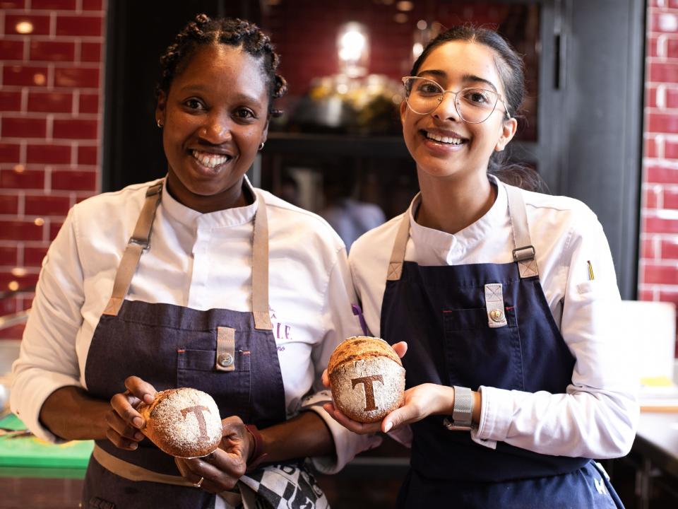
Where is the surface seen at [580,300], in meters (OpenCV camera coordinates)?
(0.48, 0.09, 1.50)

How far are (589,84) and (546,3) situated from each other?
0.37m

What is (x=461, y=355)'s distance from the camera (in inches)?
62.4

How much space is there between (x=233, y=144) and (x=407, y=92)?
0.41m

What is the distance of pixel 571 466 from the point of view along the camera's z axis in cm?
154

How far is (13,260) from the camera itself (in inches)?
119

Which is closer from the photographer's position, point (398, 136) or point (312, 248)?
point (312, 248)

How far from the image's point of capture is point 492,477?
5.03 ft

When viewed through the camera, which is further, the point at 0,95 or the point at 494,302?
the point at 0,95

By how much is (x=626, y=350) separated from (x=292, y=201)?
1.87m

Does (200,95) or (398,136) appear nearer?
(200,95)

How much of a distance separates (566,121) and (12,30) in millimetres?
2251

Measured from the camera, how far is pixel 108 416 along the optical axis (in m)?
1.43

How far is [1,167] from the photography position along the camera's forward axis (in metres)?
3.01

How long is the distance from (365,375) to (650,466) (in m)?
1.25

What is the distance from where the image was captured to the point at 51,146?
3.02m

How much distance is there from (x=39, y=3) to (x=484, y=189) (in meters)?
2.18

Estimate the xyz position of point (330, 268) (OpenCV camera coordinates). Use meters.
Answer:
(-0.02, 0.03, 1.72)

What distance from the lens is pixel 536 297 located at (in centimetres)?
155

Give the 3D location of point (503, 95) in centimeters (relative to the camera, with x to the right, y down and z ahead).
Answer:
(36, -34, 164)

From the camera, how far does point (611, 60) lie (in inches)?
120
